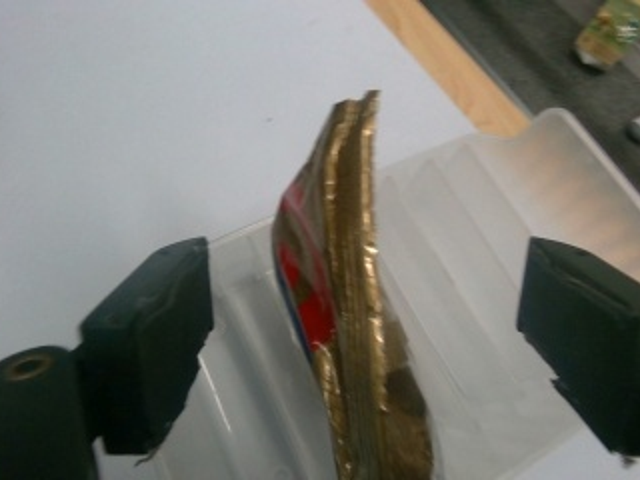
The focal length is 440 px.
Of the spot at pixel 465,79 and the spot at pixel 377,457, the one in front from the camera's view is the spot at pixel 377,457.
When the spot at pixel 135,59 and the spot at pixel 527,61 are compared by camera distance, the farther is the spot at pixel 527,61.
The spot at pixel 431,185 has a depth from the camera of 30 cm.
